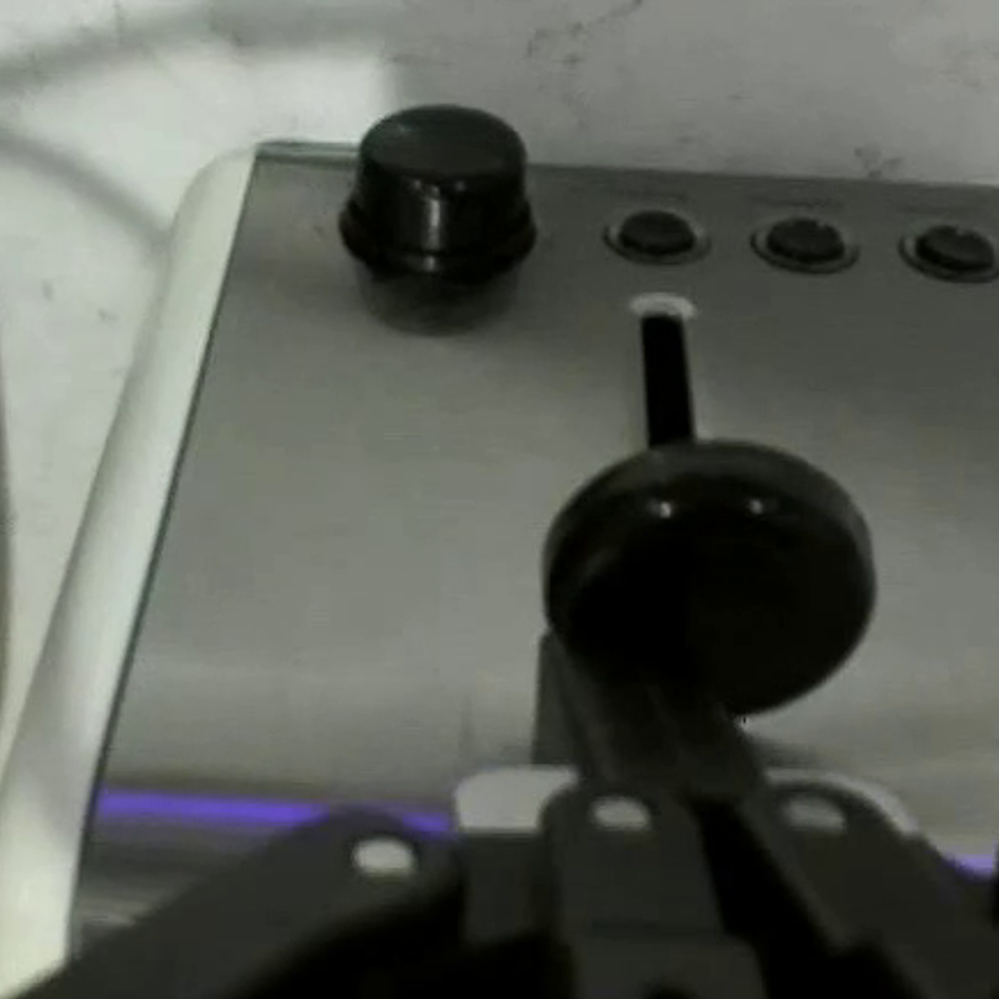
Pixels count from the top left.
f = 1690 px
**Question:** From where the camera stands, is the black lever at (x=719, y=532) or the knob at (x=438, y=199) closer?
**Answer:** The black lever, I think.

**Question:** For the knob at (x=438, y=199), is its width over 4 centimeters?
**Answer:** No

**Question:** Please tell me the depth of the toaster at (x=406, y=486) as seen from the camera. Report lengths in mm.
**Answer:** About 217 millimeters.

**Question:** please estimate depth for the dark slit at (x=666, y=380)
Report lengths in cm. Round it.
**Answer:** 23 centimeters.

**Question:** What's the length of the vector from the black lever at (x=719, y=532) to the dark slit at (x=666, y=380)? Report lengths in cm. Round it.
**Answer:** Estimated: 8 centimeters.

